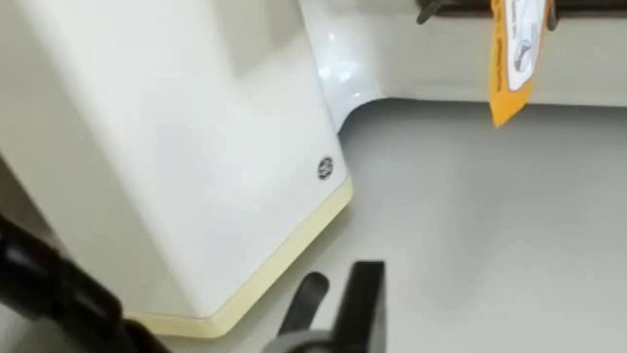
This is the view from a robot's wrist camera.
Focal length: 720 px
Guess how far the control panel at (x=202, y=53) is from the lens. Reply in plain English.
Approximately 39.5 cm.
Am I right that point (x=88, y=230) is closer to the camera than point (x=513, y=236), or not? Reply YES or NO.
YES.
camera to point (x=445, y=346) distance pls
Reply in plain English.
It's about 42.8 cm away.
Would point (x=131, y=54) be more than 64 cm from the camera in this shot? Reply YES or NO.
NO.
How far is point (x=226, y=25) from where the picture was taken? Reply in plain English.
40.4 cm.
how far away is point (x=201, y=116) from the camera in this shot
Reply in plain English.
40.3 cm or so.
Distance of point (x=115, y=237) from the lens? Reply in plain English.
41.5 cm or so.
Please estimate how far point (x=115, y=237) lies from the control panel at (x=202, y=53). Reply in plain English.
They're about 11.1 cm apart.
